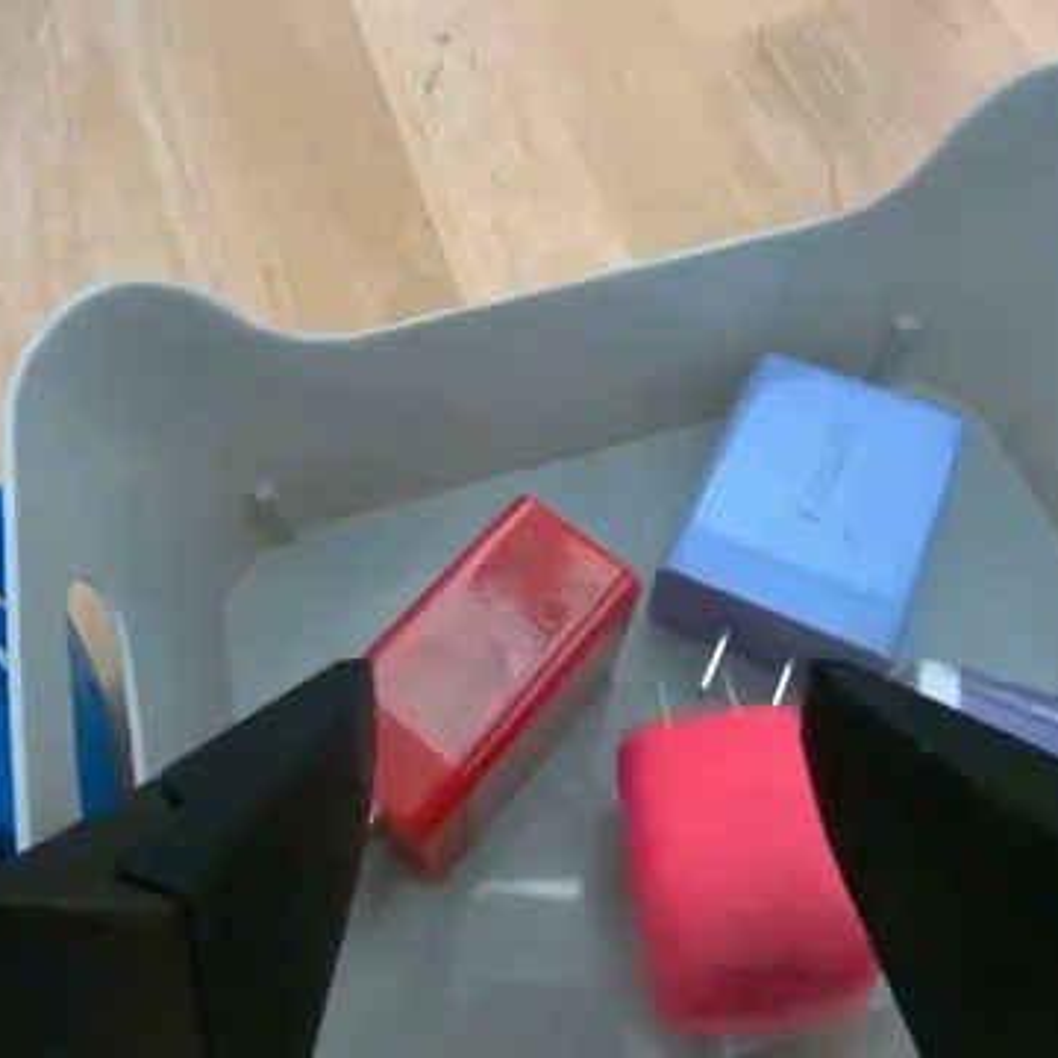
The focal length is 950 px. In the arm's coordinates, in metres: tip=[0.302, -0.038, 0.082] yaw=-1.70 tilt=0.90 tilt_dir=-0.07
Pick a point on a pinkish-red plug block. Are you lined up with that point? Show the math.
Pinkish-red plug block: at (730, 865)
Where the gripper would land if lowered vertically: (583, 851)
Gap right in the image ≈ 0.021 m
Gap up in the image ≈ -0.011 m
Image right, in the arm's axes = (cos(yaw), sin(yaw)) = (cos(-1.70), sin(-1.70)) = (-0.129, -0.992)
Image up, in the arm's axes = (-sin(yaw), cos(yaw)) = (0.992, -0.129)
Move = gap right × image right + gap up × image up = 0.021 × (-0.129, -0.992) + (-0.011) × (0.992, -0.129) = (-0.014, -0.019) m
New position = tip + move = (0.302, -0.038) + (-0.014, -0.019) = (0.288, -0.057) m
Length of the move = √((-0.014)² + (-0.019)²) = 0.024 m
Lined up (within 0.02 m)? 0.024 ≥ 0.02, so no
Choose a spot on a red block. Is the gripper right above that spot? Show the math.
Red block: at (492, 677)
Where the gripper would land if lowered vertically: (583, 851)
Gap right in the image ≈ -0.014 m
Gap up in the image ≈ 0.016 m
Image right, in the arm's axes = (cos(yaw), sin(yaw)) = (cos(-1.70), sin(-1.70)) = (-0.129, -0.992)
Image up, in the arm's axes = (-sin(yaw), cos(yaw)) = (0.992, -0.129)
Move = gap right × image right + gap up × image up = -0.014 × (-0.129, -0.992) + 0.016 × (0.992, -0.129) = (0.018, 0.012) m
New position = tip + move = (0.302, -0.038) + (0.018, 0.012) = (0.320, -0.026) m
Length of the move = √(0.018² + 0.012²) = 0.022 m
Lined up (within 0.02 m)? 0.022 ≥ 0.02, so no
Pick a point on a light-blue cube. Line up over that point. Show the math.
Light-blue cube: at (818, 515)
Where the gripper would land if lowered vertically: (583, 851)
Gap right in the image ≈ 0.046 m
Gap up in the image ≈ 0.054 m
Image right, in the arm's axes = (cos(yaw), sin(yaw)) = (cos(-1.70), sin(-1.70)) = (-0.129, -0.992)
Image up, in the arm's axes = (-sin(yaw), cos(yaw)) = (0.992, -0.129)
Move = gap right × image right + gap up × image up = 0.046 × (-0.129, -0.992) + 0.054 × (0.992, -0.129) = (0.048, -0.053) m
New position = tip + move = (0.302, -0.038) + (0.048, -0.053) = (0.350, -0.091) m
Length of the move = √(0.048² + (-0.053)²) = 0.072 m
Lined up already (within 0.02 m)? 0.072 ≥ 0.02, so no
